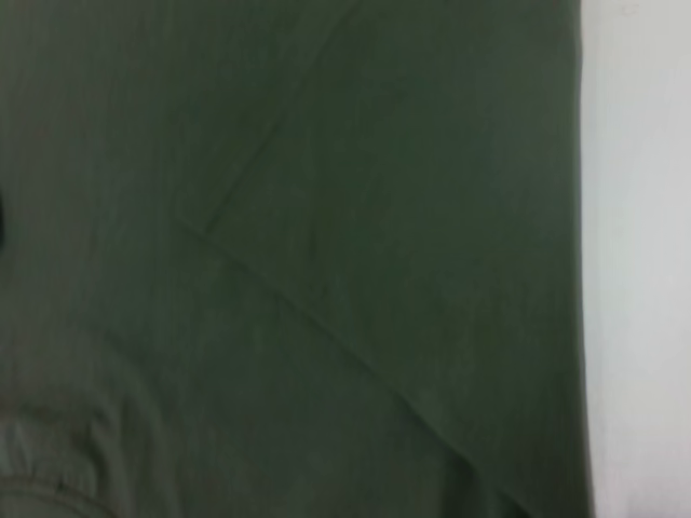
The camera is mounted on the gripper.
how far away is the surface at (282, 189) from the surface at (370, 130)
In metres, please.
0.045

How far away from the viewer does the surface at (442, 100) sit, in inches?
9.8

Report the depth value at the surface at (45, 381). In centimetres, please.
32.6

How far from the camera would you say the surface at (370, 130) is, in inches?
10.3

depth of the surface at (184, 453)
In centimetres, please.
27.3

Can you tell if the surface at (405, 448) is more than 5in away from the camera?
Yes.

